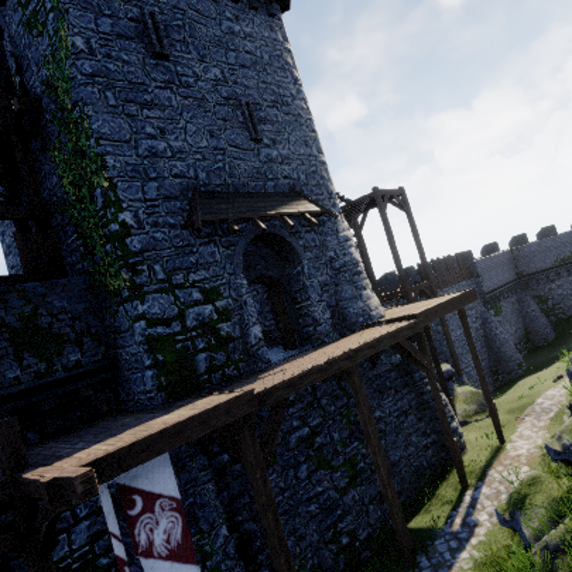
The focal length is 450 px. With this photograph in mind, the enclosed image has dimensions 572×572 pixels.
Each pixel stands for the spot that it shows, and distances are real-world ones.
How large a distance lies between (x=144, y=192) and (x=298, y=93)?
30.0 ft

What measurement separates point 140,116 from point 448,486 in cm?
1528

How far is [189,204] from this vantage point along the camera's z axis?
43.7ft

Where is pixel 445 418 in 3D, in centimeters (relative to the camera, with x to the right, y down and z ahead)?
(526, 437, 1490)

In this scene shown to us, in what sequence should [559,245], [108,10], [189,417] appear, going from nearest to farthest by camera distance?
1. [189,417]
2. [108,10]
3. [559,245]

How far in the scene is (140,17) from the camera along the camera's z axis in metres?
13.7

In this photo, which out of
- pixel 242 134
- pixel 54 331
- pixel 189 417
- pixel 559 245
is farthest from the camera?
pixel 559 245

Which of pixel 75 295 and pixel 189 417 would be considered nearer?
pixel 189 417

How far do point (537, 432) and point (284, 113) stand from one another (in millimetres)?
15785

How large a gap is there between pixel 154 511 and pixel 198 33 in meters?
14.5

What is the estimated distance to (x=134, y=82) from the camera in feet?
42.8

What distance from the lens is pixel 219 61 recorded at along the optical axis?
15.7 m

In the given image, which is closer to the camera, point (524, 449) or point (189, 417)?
point (189, 417)

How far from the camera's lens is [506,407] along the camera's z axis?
22902 millimetres

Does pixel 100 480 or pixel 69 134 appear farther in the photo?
pixel 69 134

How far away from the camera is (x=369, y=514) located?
13617 mm

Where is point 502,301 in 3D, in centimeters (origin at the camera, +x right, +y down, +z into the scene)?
(1783, 127, 3714)

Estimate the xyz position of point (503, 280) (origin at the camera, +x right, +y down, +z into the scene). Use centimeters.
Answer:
(1796, -48, 3715)

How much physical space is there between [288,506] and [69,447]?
5893 mm

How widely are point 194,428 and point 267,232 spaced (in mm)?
8191

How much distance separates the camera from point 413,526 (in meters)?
13.8

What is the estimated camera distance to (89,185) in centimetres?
1219

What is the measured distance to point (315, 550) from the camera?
39.8 ft
